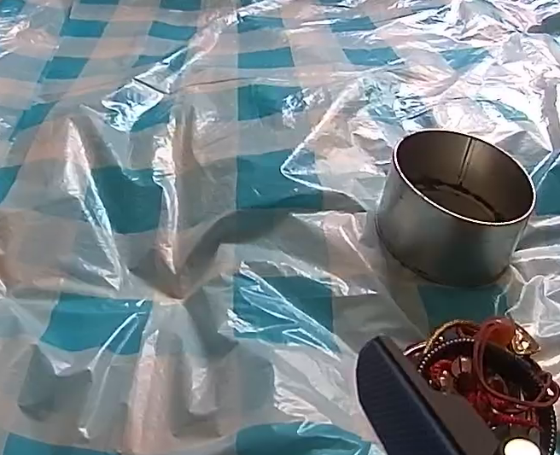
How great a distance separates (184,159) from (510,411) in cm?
27.4

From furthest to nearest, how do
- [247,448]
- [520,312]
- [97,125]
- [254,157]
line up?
[97,125]
[254,157]
[520,312]
[247,448]

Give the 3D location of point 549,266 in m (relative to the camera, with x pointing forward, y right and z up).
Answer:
(0.318, 0.183, -0.027)

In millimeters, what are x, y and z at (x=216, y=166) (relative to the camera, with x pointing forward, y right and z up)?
(360, -44, 42)

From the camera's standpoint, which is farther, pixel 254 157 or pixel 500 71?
pixel 500 71

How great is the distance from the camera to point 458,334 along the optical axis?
25.8cm

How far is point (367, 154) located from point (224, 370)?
215 millimetres

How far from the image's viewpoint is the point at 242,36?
56.9 cm

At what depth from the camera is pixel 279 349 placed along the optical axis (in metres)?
0.24

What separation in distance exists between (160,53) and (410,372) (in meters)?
0.50

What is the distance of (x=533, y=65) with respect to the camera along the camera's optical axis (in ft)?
1.60

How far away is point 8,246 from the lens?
29.4cm

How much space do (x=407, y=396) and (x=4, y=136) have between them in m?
0.39

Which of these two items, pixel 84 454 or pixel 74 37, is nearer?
pixel 84 454

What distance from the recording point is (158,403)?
9.03 inches

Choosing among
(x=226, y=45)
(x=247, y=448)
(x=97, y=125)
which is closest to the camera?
(x=247, y=448)

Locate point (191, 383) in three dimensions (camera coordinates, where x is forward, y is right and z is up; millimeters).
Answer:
(235, -39, -73)

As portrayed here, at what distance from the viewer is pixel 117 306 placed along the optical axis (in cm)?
29.2

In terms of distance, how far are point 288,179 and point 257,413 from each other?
17.1cm

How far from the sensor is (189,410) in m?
0.22

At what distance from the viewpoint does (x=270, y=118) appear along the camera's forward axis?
408 mm

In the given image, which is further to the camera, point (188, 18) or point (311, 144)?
point (188, 18)

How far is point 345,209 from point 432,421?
255mm
